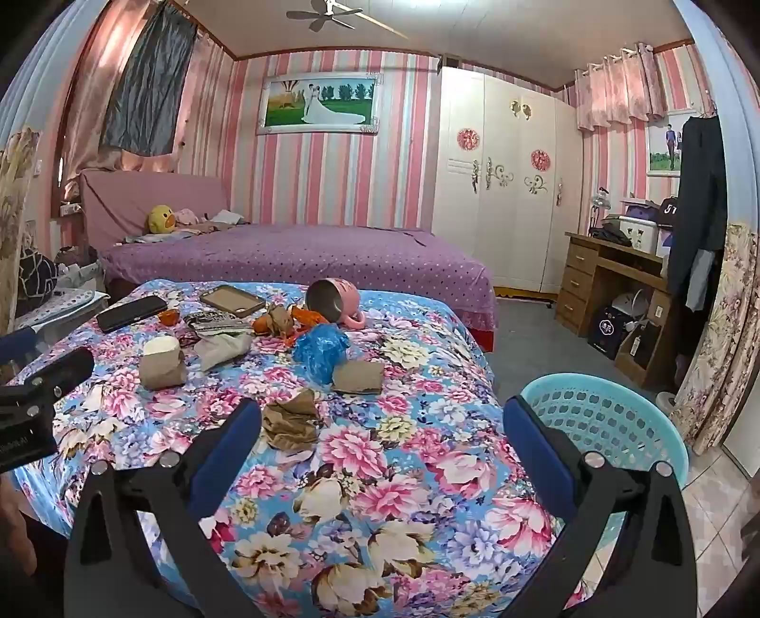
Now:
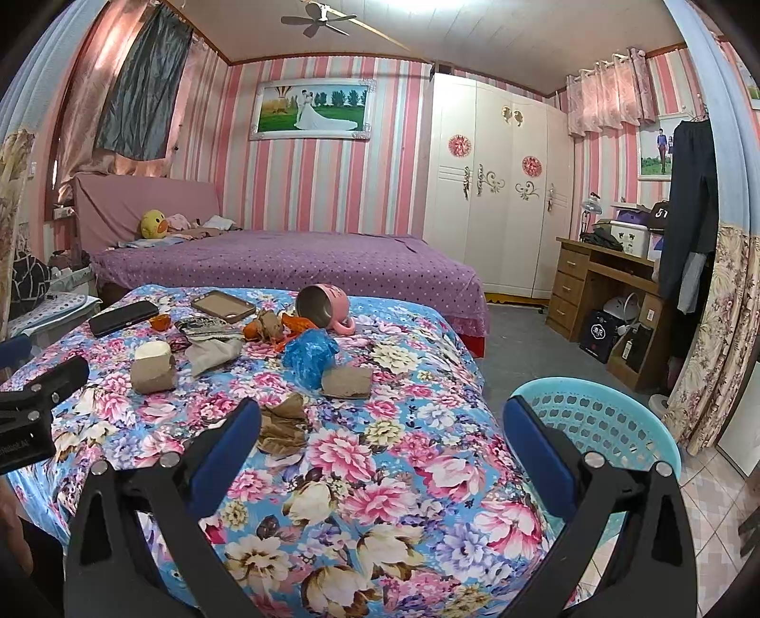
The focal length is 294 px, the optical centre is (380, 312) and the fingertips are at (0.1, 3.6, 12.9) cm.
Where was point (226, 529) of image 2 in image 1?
[236, 526]
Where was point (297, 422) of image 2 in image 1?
[308, 418]
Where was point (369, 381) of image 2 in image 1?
[380, 375]
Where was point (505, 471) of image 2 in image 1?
[516, 468]
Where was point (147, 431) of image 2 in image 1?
[156, 427]
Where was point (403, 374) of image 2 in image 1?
[414, 369]
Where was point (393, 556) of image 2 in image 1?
[404, 553]
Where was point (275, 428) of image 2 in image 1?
[286, 424]
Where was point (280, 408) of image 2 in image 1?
[291, 404]
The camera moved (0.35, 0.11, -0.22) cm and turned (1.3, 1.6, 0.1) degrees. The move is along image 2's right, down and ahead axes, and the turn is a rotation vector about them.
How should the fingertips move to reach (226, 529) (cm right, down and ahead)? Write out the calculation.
In image 1: (236, 526)
Lens distortion: too large to triangulate
Depth: about 13.9 cm
Right of the camera: about -10.7 cm
Down from the camera: about 15.0 cm
Offset = (right, down, depth) - fingertips = (-10.7, 15.0, 13.9) - (0.1, 3.6, 12.9) = (-10.8, 11.4, 1.0) cm
Would closing now pinch that exact spot? no
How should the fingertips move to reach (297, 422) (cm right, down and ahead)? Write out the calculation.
In image 1: (308, 418)
Lens distortion: small
Without the rotation = (308, 418) rotated by (-1.3, -1.6, -0.1) degrees = (299, 427)
Disparity in y = 427 - 422 = 5 px, too small to triangulate
Depth: about 23.6 cm
Right of the camera: about -7.3 cm
Down from the camera: about 9.6 cm
Offset = (right, down, depth) - fingertips = (-7.3, 9.6, 23.6) - (0.1, 3.6, 12.9) = (-7.4, 6.0, 10.7) cm
Would closing now pinch that exact spot? no
